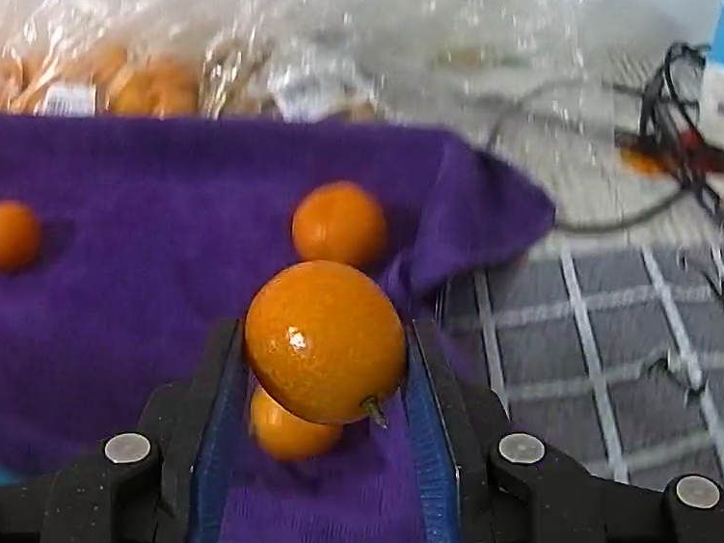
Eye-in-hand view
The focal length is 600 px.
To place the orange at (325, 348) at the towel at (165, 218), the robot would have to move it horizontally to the left in the image.
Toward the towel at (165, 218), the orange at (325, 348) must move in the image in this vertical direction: up.
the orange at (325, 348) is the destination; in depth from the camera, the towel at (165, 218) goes closer
